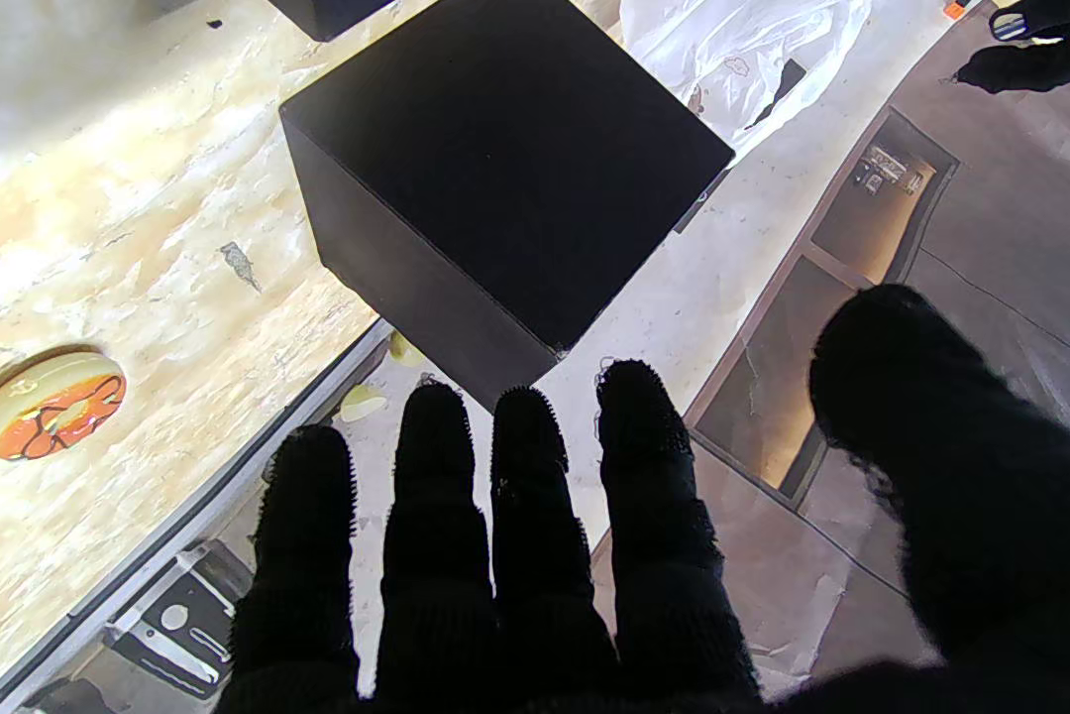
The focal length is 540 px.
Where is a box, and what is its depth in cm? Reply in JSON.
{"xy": [504, 170], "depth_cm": 22.2}
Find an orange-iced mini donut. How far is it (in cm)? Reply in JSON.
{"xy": [53, 403], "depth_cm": 19.6}
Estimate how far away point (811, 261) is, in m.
0.732
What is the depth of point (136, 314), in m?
0.225
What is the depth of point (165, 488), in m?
0.391
